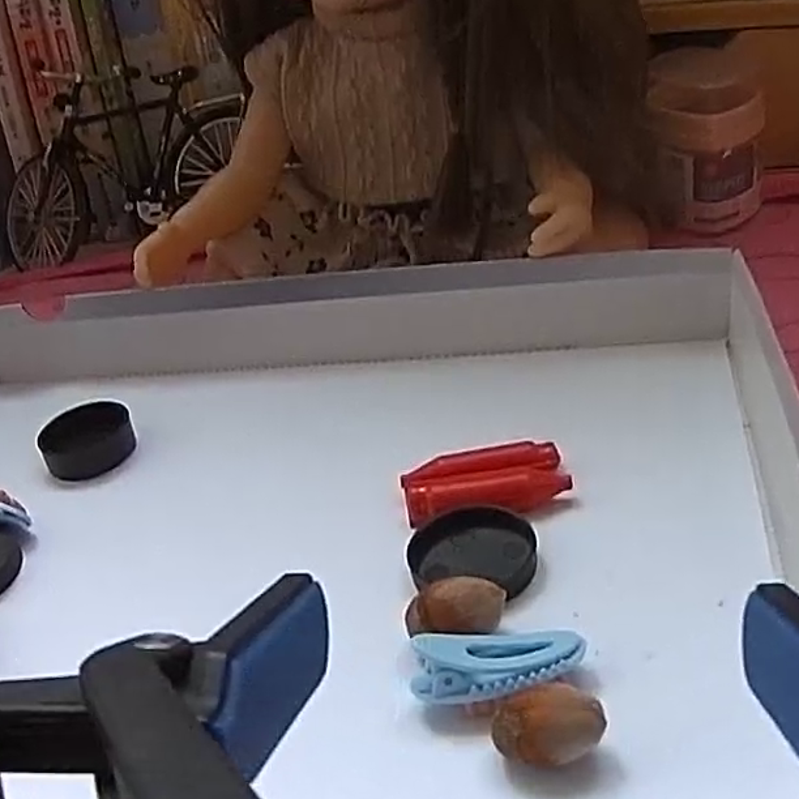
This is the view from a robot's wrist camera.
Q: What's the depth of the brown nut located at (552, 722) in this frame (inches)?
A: Depth: 7.3 in.
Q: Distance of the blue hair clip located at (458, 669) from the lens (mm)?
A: Looks like 203 mm.
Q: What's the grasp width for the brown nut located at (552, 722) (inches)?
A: 0.9 in, roughly.
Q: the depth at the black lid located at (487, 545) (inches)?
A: Around 9.9 in.
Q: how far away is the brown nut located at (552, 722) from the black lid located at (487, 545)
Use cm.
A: Somewhere around 7.1 cm.
